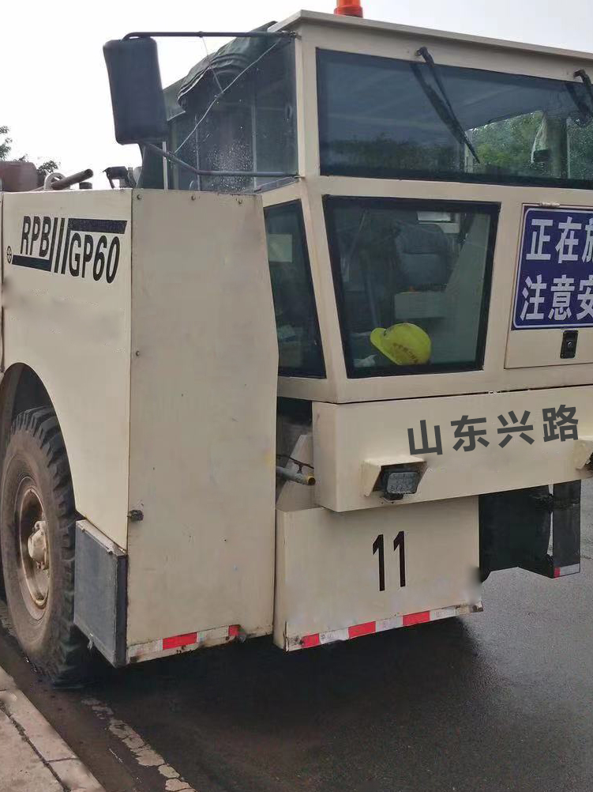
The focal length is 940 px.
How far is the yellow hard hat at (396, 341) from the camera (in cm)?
411.7
